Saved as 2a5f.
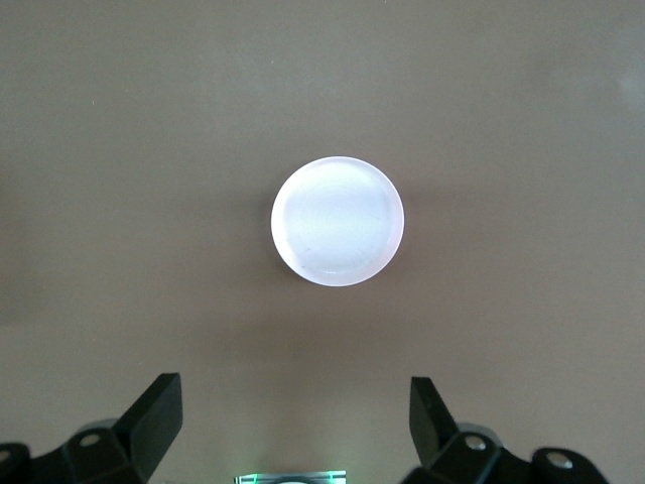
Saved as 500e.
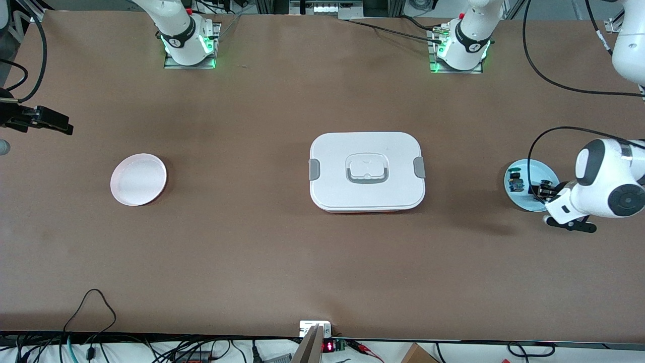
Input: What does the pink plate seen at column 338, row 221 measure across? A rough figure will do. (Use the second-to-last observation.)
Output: 19 centimetres
